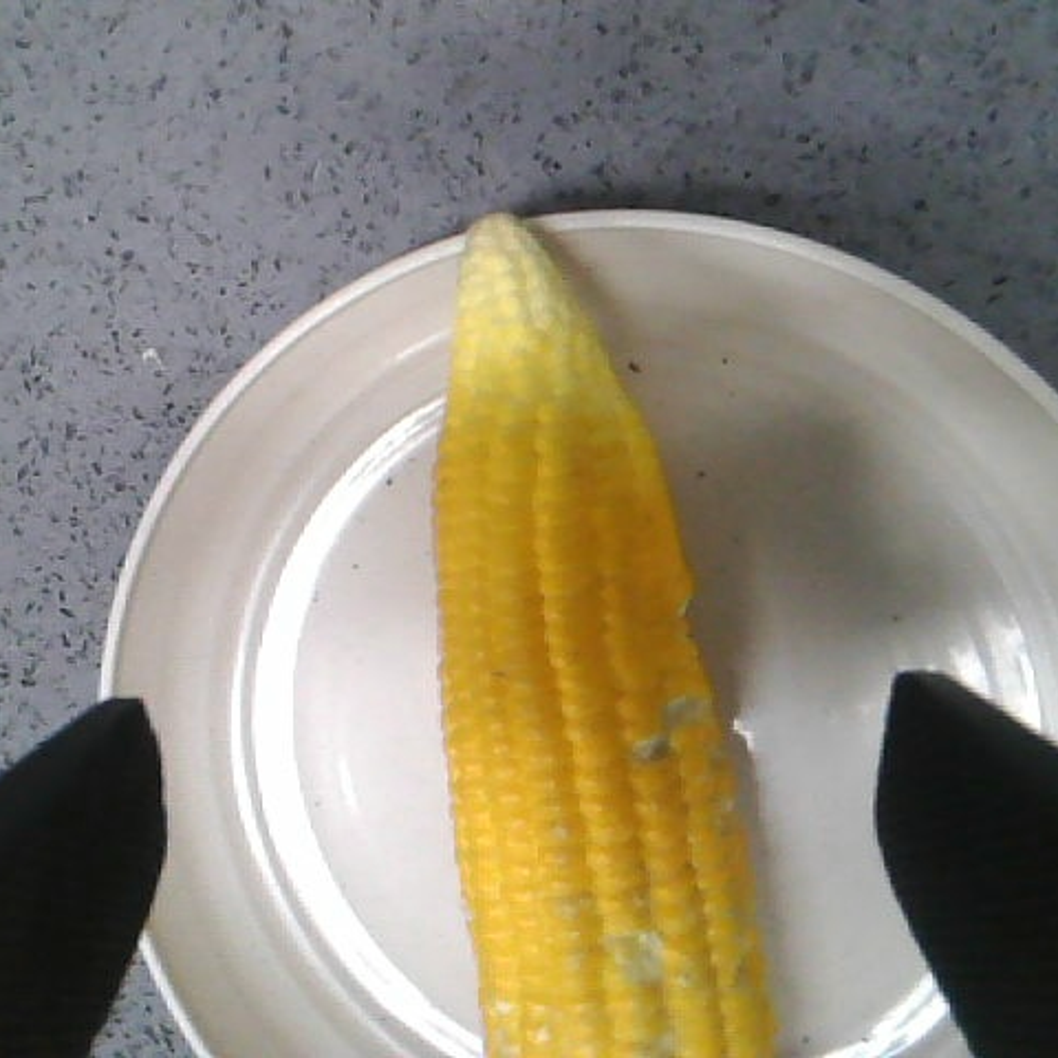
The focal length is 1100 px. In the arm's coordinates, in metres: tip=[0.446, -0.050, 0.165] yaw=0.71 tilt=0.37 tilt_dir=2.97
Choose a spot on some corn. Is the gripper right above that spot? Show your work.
Corn: at (600, 836)
Spot straight below the gripper: (591, 651)
Gap right in the picture ≈ 0.002 m
Gap up in the picture ≈ -0.028 m
Picture right, in the arm's axes = (cos(yaw), sin(yaw)) = (cos(0.71), sin(0.71)) = (0.758, 0.652)
Picture up, in the arm's axes = (-sin(yaw), cos(yaw)) = (-0.652, 0.758)
Move = gap right * picture right + gap up * picture up = 0.002 * (0.758, 0.652) + (-0.028) * (-0.652, 0.758) = (0.020, -0.020) m
Target = tip + move = (0.446, -0.050) + (0.020, -0.020) = (0.466, -0.070) m
Length of the move = sqrt(0.020^2 + (-0.020)^2) = 0.028 m
Lined up (within 0.02 m)? 0.028 >= 0.02, so no
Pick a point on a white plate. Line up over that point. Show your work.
White plate: at (893, 501)
Spot straight below the gripper: (591, 651)
Gap right in the picture ≈ 0.047 m
Gap up in the picture ≈ 0.021 m
Picture right, in the arm's axes = (cos(yaw), sin(yaw)) = (cos(0.71), sin(0.71)) = (0.758, 0.652)
Picture up, in the arm's axes = (-sin(yaw), cos(yaw)) = (-0.652, 0.758)
Move = gap right * picture right + gap up * picture up = 0.047 * (0.758, 0.652) + 0.021 * (-0.652, 0.758) = (0.022, 0.047) m
Target = tip + move = (0.446, -0.050) + (0.022, 0.047) = (0.468, -0.003) m
Length of the move = sqrt(0.022^2 + 0.047^2) = 0.052 m
Lined up before the move (within 0.02 m)? 0.052 >= 0.02, so no
